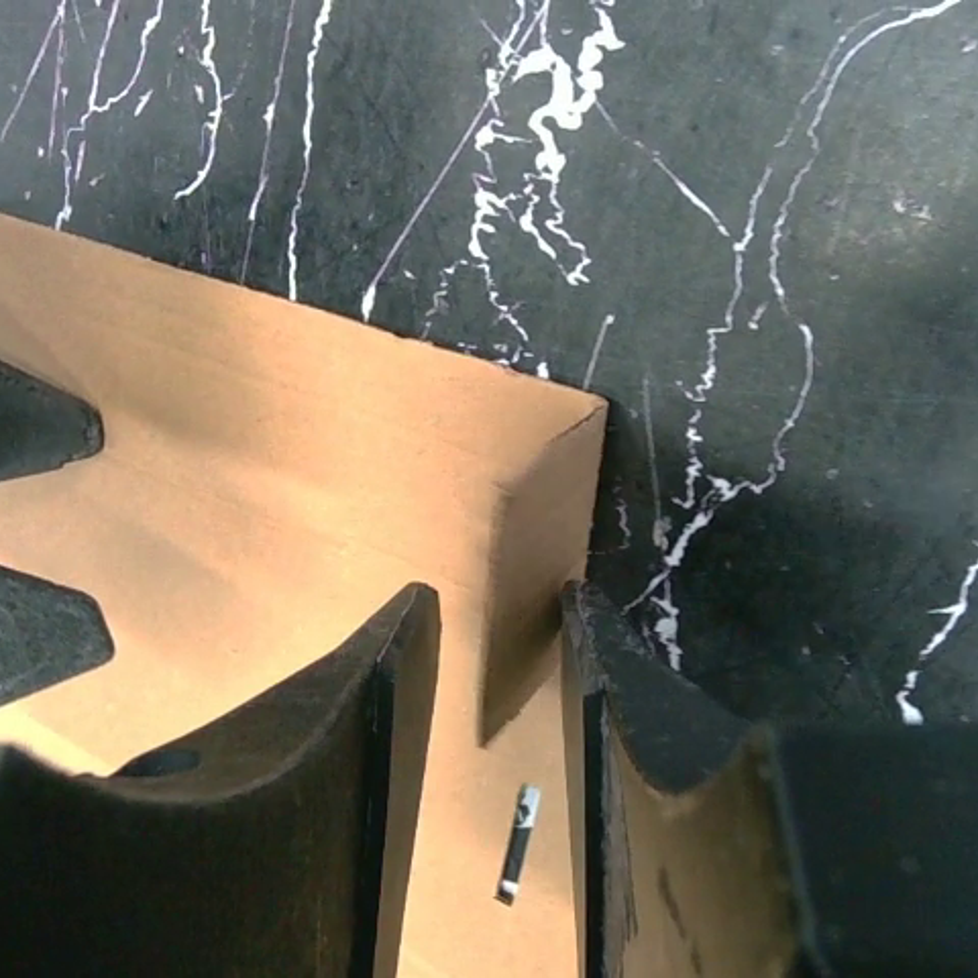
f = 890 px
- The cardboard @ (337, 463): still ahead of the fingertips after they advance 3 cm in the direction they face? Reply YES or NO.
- YES
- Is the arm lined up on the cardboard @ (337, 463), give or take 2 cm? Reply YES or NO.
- NO
